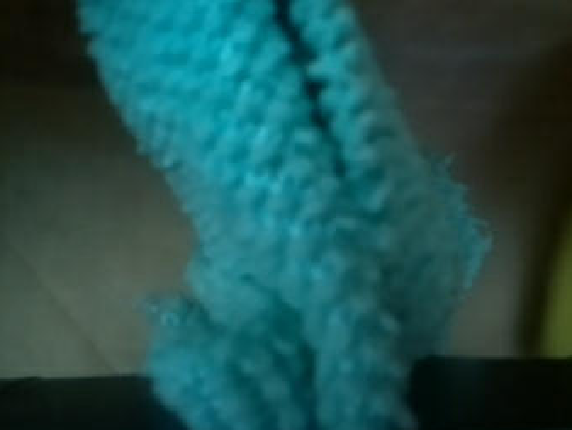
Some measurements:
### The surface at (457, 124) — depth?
0.120 metres

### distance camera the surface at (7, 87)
0.123 metres

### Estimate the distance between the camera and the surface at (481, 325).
0.119 metres

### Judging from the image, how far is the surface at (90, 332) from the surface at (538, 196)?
0.100 metres

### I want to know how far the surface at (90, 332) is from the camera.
0.118 metres

